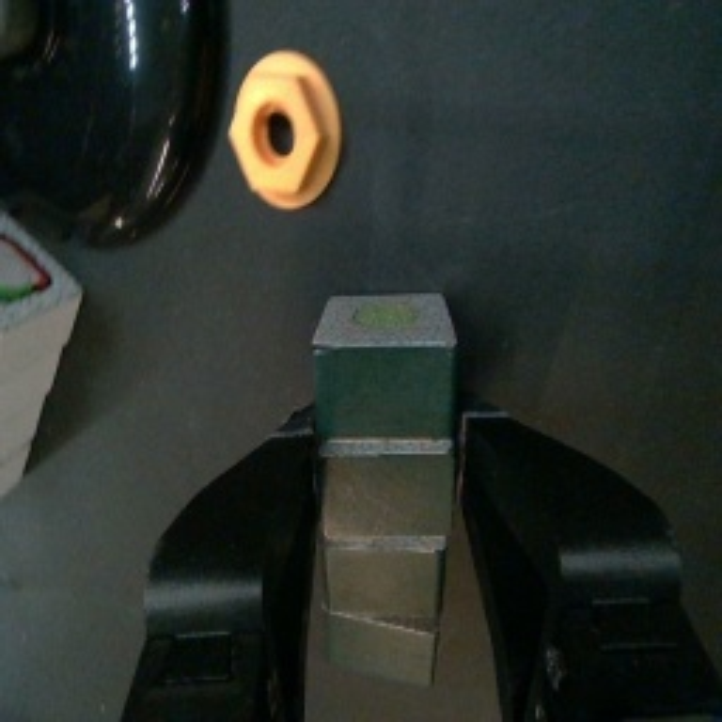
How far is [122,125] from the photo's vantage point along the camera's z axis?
13.2cm

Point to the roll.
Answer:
(384, 370)

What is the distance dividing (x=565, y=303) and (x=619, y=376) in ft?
0.079

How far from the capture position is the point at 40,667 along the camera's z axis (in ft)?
0.801

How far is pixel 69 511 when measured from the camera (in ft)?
0.670

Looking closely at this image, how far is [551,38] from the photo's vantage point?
11.4 centimetres

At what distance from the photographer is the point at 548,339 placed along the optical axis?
13.5 cm

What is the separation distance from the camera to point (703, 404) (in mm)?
131

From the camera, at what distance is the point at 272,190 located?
13.1cm

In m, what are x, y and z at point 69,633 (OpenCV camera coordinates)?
(-0.155, 0.108, 0.230)

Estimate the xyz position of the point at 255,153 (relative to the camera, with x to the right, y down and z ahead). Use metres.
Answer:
(-0.031, -0.044, 0.128)

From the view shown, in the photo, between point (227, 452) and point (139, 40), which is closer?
point (139, 40)

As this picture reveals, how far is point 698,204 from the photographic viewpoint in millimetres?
117

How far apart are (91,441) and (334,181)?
0.138m

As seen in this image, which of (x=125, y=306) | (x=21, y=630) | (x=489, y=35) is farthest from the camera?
(x=21, y=630)

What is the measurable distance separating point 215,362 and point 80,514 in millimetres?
101

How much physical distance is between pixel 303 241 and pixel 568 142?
81mm

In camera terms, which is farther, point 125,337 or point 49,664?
point 49,664
